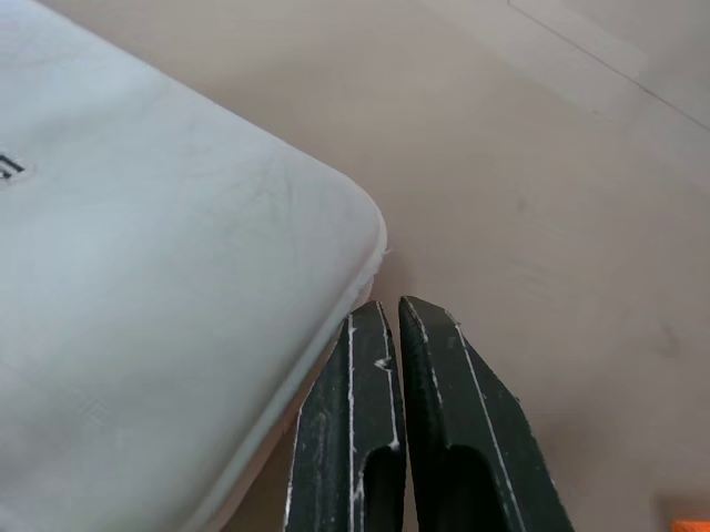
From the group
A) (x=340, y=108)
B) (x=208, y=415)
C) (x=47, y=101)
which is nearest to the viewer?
(x=208, y=415)

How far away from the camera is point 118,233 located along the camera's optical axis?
3.47 inches

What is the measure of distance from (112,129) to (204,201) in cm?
3.0

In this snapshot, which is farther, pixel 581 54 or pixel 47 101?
pixel 581 54

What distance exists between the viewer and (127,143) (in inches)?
3.91

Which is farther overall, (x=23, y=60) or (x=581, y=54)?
(x=581, y=54)

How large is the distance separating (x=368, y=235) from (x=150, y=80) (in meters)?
0.068

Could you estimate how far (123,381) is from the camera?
7.5 cm

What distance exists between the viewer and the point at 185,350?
7.9 cm

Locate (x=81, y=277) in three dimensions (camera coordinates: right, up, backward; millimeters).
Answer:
(-51, -2, -83)

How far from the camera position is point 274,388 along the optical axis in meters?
0.080

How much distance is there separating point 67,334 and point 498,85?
0.156m

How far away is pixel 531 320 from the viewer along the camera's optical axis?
11.4 centimetres

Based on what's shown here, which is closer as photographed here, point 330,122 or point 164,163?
point 164,163

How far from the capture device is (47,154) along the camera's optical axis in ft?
0.313

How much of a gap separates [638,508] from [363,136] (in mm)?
118

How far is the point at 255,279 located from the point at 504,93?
0.123 m

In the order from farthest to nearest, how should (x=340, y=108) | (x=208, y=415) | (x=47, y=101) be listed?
(x=340, y=108) → (x=47, y=101) → (x=208, y=415)

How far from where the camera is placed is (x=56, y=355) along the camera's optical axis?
0.075 metres

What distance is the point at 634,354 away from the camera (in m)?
0.114

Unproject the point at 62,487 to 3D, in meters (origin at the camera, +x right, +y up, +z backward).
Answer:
(-0.045, -0.035, -0.068)

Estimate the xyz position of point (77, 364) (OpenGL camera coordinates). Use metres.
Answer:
(-0.047, -0.017, -0.075)

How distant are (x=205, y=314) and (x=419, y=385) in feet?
0.138
